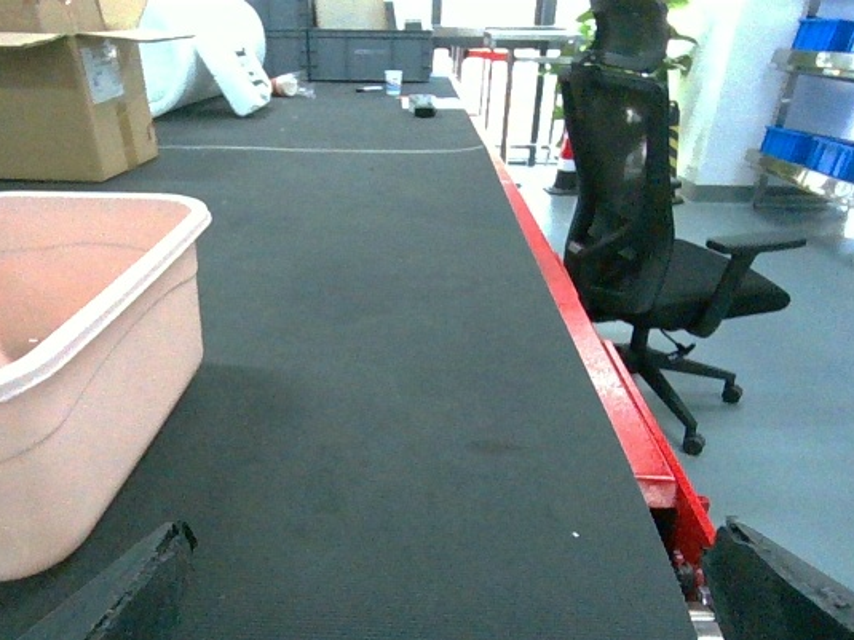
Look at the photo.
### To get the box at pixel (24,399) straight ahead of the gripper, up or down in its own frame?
For pointing at the box at pixel (24,399), the required vertical shift in the gripper's own frame is down.

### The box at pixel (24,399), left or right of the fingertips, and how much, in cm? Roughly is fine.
18 cm left to line up with the box at pixel (24,399).

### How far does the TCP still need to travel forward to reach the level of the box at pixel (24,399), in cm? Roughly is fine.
That'd be 18 cm.

